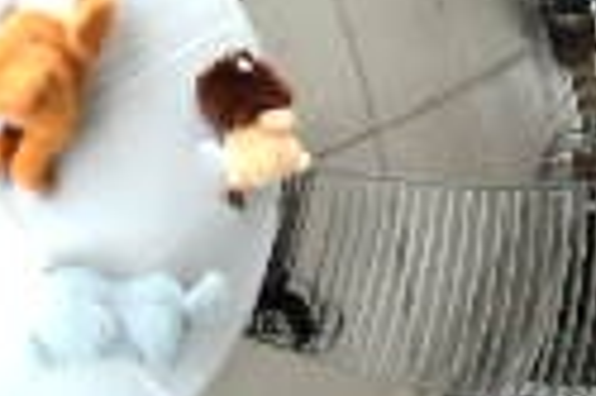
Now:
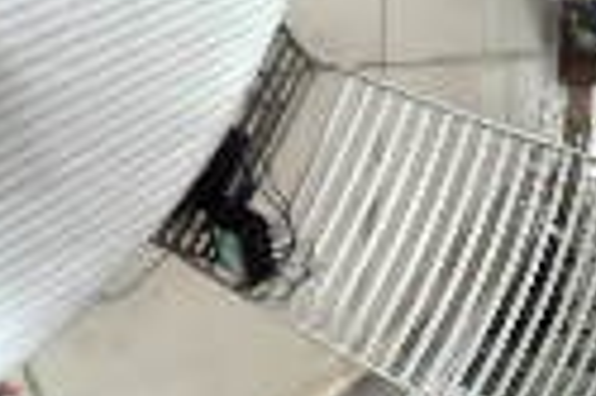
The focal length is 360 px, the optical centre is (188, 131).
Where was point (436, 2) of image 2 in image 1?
[411, 55]
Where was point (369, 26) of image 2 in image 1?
[355, 105]
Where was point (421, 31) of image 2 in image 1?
[405, 86]
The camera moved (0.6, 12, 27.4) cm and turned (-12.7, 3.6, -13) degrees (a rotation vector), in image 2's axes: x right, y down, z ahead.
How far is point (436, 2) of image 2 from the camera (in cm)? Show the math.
Match in image 1: (411, 55)
Lens distortion: too large to triangulate
Estimated depth ≈ 167.5 cm
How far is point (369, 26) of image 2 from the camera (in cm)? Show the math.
Match in image 1: (355, 105)
Lens distortion: too large to triangulate
Estimated depth ≈ 141.1 cm
